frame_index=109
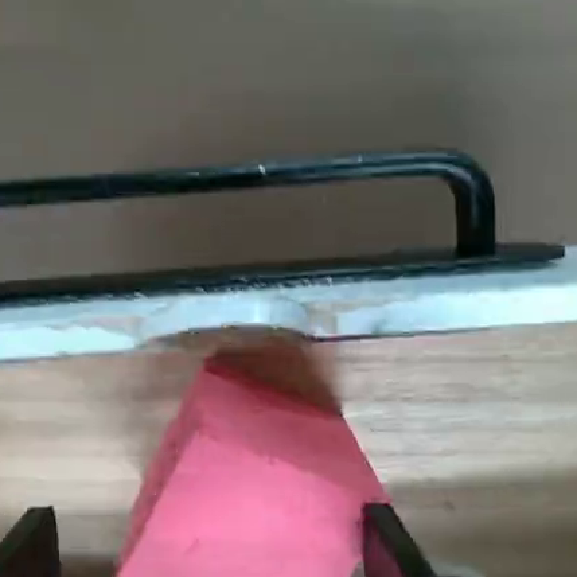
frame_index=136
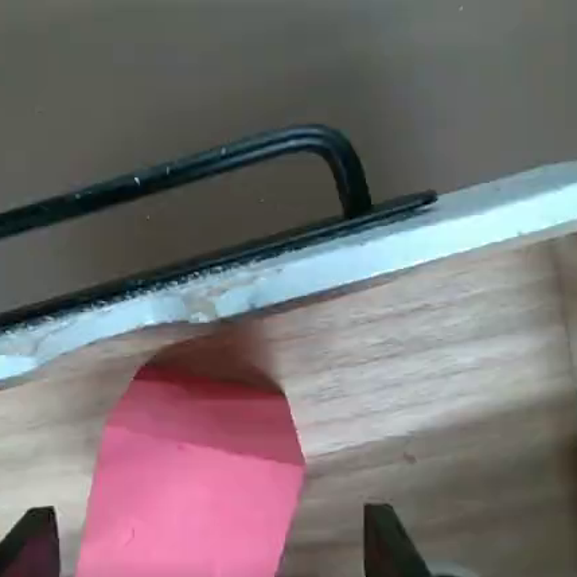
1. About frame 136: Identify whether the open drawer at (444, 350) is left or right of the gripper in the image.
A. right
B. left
A
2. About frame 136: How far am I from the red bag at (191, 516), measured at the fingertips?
1.0 centimeters
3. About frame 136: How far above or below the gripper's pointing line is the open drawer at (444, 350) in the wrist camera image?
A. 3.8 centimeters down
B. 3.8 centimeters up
B
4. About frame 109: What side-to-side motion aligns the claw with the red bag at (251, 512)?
1.0 centimeters right
